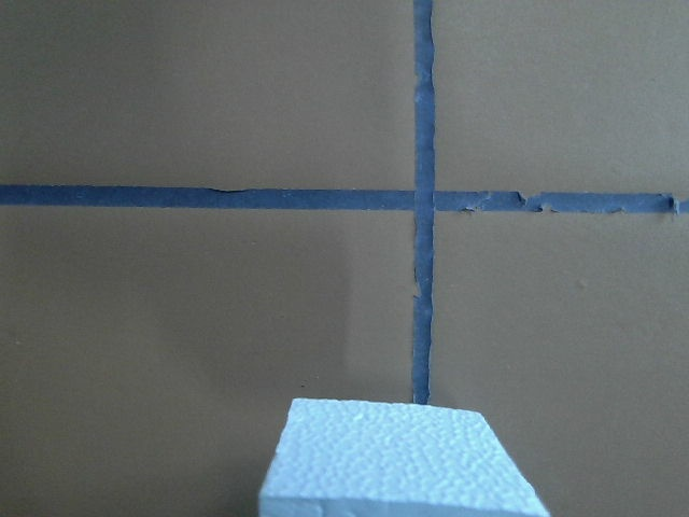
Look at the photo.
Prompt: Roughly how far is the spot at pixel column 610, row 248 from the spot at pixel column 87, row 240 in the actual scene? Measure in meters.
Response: 0.261

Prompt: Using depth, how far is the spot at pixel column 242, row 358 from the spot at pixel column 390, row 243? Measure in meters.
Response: 0.092

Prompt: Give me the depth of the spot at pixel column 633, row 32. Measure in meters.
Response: 0.253

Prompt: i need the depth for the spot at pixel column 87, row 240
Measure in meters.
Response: 0.244

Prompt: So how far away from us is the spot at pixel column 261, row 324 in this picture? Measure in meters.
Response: 0.248

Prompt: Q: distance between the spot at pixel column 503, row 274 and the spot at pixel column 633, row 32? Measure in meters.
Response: 0.140

